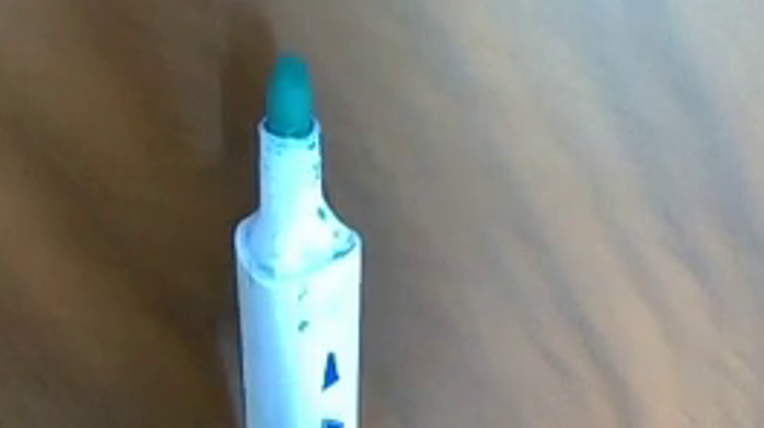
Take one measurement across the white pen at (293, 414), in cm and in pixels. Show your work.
Physical size ≈ 1.2 cm
Edges: (247, 414), (357, 414)
Apparent size = 357 − 247 = 110 px
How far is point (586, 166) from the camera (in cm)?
11.9
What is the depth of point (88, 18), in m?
0.100
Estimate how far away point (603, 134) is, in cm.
11.7
